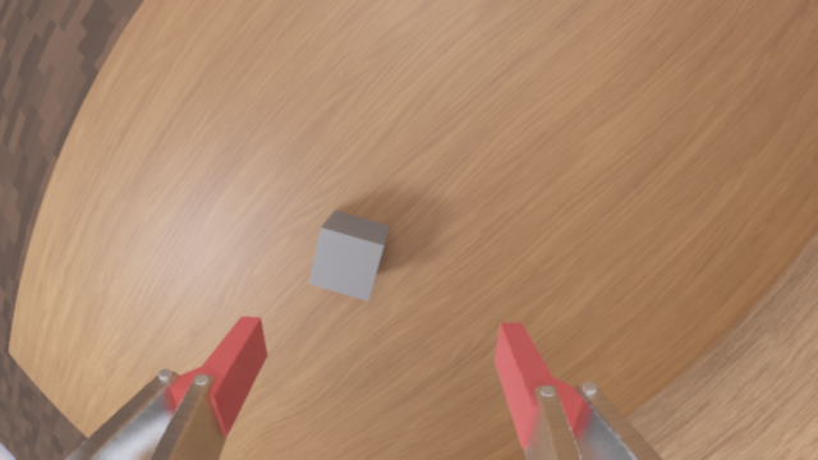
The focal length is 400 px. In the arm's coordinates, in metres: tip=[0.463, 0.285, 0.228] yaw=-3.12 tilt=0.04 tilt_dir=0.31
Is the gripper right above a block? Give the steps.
Block: at (348, 254)
Where the gripper would land: (402, 215)
Offset right in the picture ~ -0.038 m
Offset up in the picture ~ -0.017 m
Picture right, in the arm's axes = (cos(yaw), sin(yaw)) = (cos(-3.12), sin(-3.12)) = (-1.000, -0.022)
Picture up, in the arm's axes = (-sin(yaw), cos(yaw)) = (0.022, -1.000)
Move = offset right * picture right + offset up * picture up = -0.038 * (-1.000, -0.022) + (-0.017) * (0.022, -1.000) = (0.038, 0.018) m
New position = tip + move = (0.463, 0.285) + (0.038, 0.018) = (0.501, 0.303) m
Length of the move = sqrt(0.038**2 + 0.018**2) = 0.042 m
Lined up (within 0.02 m)? 0.042 >= 0.02, so no
